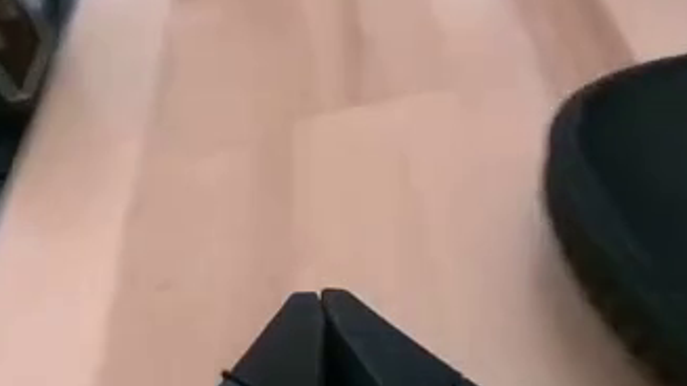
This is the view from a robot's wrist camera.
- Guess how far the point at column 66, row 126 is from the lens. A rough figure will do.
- 23 cm.
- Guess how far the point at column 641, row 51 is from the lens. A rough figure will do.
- 20 cm.
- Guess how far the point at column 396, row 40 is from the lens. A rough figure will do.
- 22 cm.
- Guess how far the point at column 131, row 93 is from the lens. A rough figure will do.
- 23 cm.
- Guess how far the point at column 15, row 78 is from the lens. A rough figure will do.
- 22 cm.
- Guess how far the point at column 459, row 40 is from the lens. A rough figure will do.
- 21 cm.
